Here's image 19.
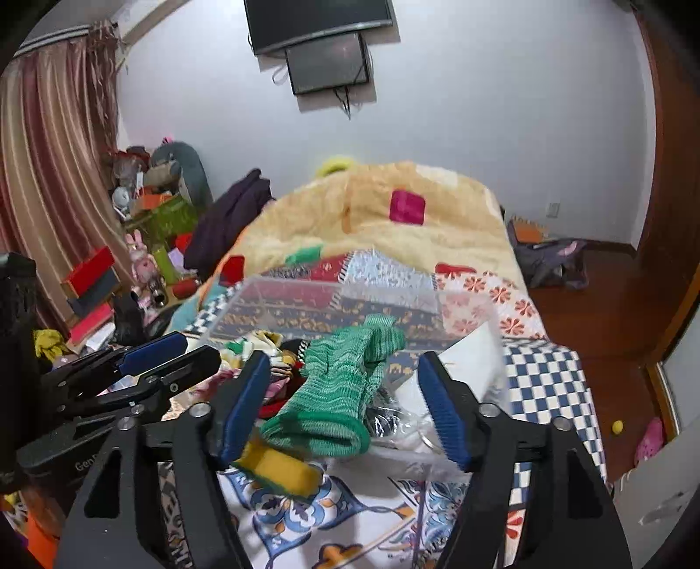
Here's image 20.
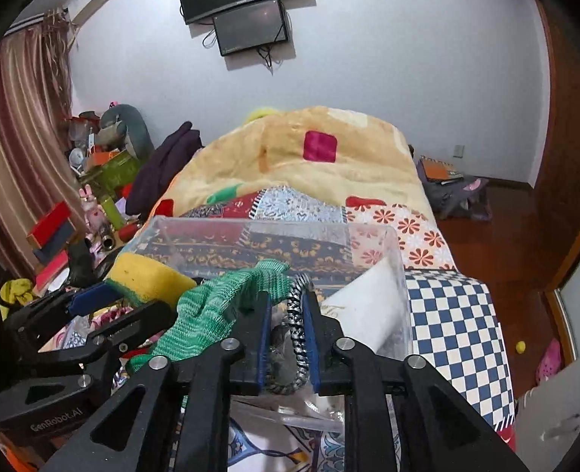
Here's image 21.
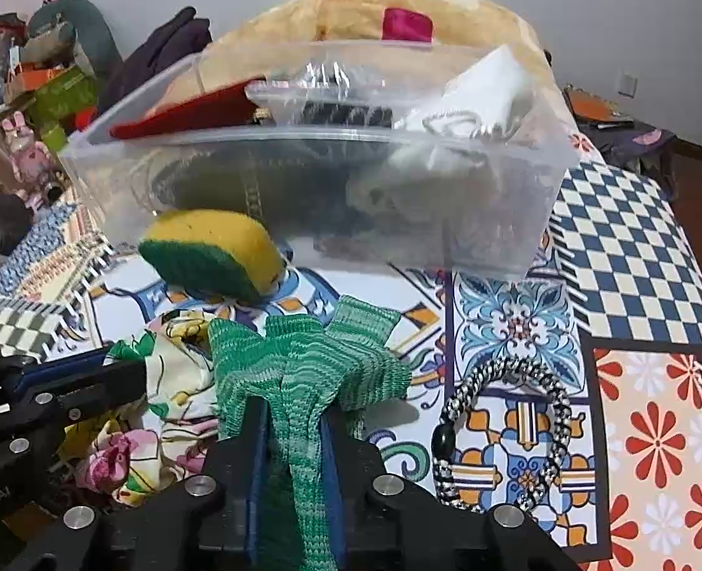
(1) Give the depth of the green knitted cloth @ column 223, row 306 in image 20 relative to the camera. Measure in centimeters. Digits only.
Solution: 10.9
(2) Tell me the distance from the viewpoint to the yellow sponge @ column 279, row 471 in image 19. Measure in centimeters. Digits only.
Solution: 15.8
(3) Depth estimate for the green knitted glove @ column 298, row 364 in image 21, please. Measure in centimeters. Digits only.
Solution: 12.1
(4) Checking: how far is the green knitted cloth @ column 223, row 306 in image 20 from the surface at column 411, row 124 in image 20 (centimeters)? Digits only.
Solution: 149.9
